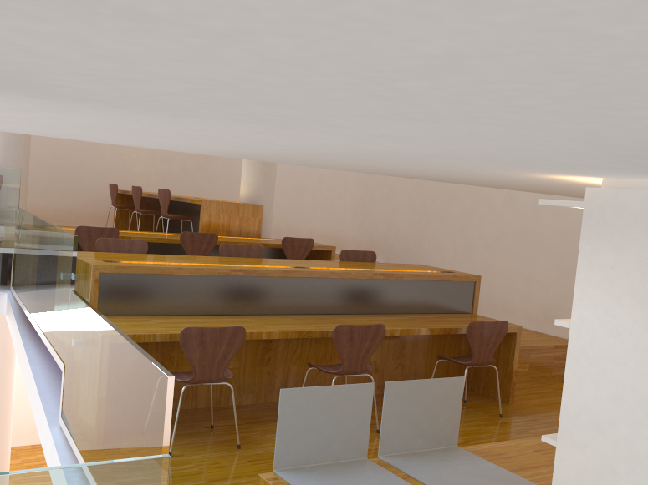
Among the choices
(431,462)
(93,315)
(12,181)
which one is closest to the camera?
(431,462)

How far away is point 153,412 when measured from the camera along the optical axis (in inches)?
106

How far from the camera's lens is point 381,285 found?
5.57m

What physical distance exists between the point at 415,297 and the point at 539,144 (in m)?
4.57

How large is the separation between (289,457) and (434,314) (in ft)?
10.1

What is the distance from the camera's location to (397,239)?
30.4 ft

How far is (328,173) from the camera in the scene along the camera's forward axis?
1066cm

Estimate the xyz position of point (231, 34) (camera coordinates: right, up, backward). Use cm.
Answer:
(-7, 16, -58)

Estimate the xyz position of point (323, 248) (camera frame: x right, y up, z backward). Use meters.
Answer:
(-0.01, -0.06, -8.09)

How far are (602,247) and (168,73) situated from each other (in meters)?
1.47

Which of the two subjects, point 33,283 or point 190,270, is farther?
point 33,283

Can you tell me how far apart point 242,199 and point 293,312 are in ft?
13.4

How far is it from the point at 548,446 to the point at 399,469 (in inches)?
37.0

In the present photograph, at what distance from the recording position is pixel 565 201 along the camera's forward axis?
2.06 meters

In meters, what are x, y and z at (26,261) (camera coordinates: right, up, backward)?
(-2.52, -0.16, -6.19)

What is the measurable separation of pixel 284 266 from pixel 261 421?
1.20 m

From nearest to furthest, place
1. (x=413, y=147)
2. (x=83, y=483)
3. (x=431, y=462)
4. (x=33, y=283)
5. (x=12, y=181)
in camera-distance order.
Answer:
(x=413, y=147) → (x=83, y=483) → (x=431, y=462) → (x=33, y=283) → (x=12, y=181)

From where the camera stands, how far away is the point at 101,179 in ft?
36.5

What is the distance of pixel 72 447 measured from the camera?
13.1ft

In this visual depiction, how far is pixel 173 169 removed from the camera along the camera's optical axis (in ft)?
38.4

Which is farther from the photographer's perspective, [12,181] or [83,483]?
[12,181]

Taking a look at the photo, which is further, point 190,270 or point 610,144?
point 190,270

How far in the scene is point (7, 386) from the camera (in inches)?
349
